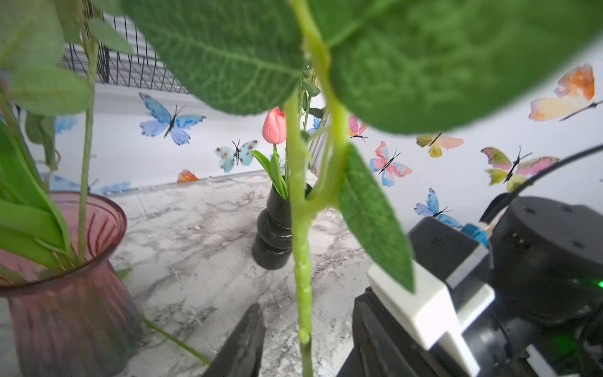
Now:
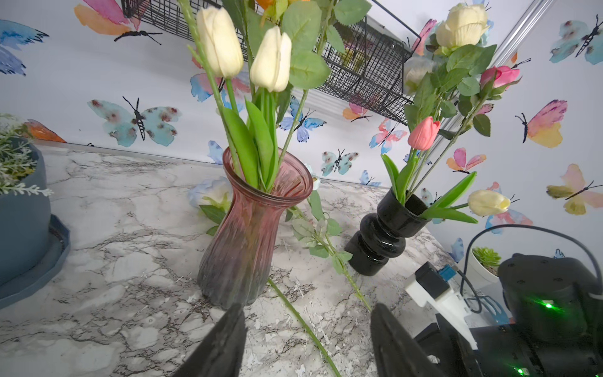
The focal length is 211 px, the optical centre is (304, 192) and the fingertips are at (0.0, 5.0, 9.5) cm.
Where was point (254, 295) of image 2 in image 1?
[123, 358]
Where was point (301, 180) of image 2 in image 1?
[108, 217]
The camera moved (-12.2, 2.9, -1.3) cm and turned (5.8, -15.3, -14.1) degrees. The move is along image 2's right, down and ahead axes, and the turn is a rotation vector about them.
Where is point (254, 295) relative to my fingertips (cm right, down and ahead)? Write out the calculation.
Match in image 1: (123, 358)
Lens distortion: small
With the camera's turn undone = (123, 358) rotated by (-5.8, 15.3, 14.1) degrees = (165, 321)
Shift in x = 165 - 254 = -89 px
Pixels from centre = 165 - 304 = -139 px
Depth = (focal length * move right - pixels from centre * move ahead) / shift = (211 * (-12.2) - (-139) * (-1.3)) / (-89) = (-2574.2 - 180.7) / (-89) = -2754.9 / (-89) = 31.0 cm
Right of the camera: about -7.3 cm
Down from the camera: about 14.2 cm
From the fingertips = (right, down, depth) - fingertips = (-7.3, 14.2, 31.0) - (0.0, 5.0, 9.5) = (-7.3, 9.2, 21.5) cm
Between the fingers? no
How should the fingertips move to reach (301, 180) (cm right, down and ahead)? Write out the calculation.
Match in image 1: (108, 217)
Lens distortion: small
With the camera's turn undone = (108, 217) rotated by (-5.8, 15.3, 14.1) degrees = (190, 198)
Shift in x = 190 - 301 = -111 px
Pixels from centre = 190 - 304 = -114 px
Depth = (focal length * move right - pixels from centre * move ahead) / shift = (211 * (-12.2) - (-114) * (-1.3)) / (-111) = (-2574.2 - 148.2) / (-111) = -2722.4 / (-111) = 24.5 cm
Right of the camera = (x - centre x) * depth / focal length = (301 - 304) * 24.5 / 211 = -0.3 cm
Down from the camera = (y - centre y) * depth / focal length = (180 - 192) * 24.5 / 211 = -1.4 cm
From the fingertips = (right, down, depth) - fingertips = (-0.3, -1.4, 24.5) - (0.0, 5.0, 9.5) = (-0.3, -6.4, 15.0) cm
Between the fingers? no
